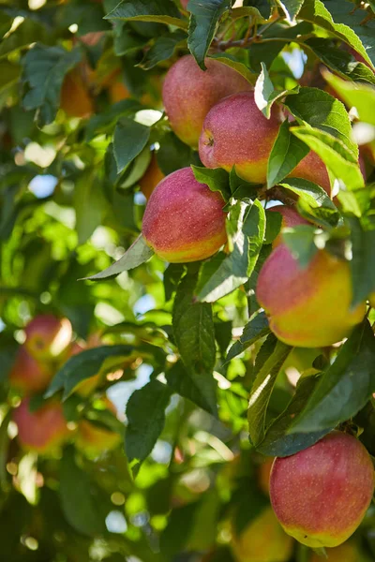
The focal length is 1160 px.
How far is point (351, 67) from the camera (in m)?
0.968
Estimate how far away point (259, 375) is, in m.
0.881
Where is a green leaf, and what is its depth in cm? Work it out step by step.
Pixel: (264, 390)
Endpoints: (251, 442), (278, 341)
Size in the image = sqrt((278 - 251)**2 + (442 - 341)**2) = 105 px
Physical size ~ 8.0 cm
Depth = focal length * physical size / size in the image = 1160 * 8.0 / 105 = 88.4 cm
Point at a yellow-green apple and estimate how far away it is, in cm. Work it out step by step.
Pixel: (307, 298)
Endpoints: (263, 265), (351, 330)
Size in the image = sqrt((351 - 263)**2 + (330 - 265)**2) = 109 px
Physical size ~ 7.2 cm
Depth = focal length * physical size / size in the image = 1160 * 7.2 / 109 = 76.6 cm
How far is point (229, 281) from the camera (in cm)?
78.7
